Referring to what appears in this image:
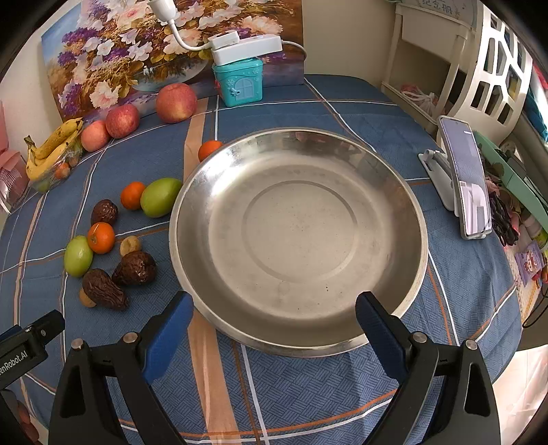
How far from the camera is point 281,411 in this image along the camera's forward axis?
0.12 meters

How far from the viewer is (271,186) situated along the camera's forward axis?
225 millimetres

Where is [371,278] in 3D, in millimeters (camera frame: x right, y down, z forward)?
(87, 39, 171)

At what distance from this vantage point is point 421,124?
1.150 feet

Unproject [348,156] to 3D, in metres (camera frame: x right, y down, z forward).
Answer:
(0.087, -0.092, 0.221)

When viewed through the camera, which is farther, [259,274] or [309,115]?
[309,115]

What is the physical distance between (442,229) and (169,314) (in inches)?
10.91

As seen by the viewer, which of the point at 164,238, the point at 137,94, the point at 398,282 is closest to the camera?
the point at 398,282

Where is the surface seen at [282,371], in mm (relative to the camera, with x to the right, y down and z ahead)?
(7, 105, 137)

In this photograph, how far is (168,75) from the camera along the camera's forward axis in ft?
0.96

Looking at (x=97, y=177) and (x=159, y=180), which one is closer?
(x=159, y=180)

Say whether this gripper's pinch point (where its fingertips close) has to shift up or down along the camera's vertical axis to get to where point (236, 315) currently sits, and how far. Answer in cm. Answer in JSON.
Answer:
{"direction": "down", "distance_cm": 2.2}

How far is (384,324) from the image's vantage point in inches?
2.93

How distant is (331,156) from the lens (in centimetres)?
23.0

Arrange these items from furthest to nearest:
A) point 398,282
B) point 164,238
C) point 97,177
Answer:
point 97,177 > point 164,238 > point 398,282

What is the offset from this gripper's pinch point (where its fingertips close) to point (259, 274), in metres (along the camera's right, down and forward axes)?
(-0.013, -0.003, 0.049)

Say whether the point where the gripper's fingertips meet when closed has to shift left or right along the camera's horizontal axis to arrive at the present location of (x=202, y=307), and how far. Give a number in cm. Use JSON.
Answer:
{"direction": "left", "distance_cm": 5.0}

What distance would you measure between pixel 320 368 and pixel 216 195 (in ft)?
0.62

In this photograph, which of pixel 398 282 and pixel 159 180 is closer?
pixel 398 282

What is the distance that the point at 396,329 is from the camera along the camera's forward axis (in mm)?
70

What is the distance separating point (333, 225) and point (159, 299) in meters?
0.18

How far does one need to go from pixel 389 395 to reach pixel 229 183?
0.849ft

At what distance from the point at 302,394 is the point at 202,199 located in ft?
0.65

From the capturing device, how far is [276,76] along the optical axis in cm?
34.6

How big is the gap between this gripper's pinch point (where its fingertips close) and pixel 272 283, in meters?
0.04

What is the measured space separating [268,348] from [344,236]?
0.12 m

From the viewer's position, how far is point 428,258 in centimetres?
17.6
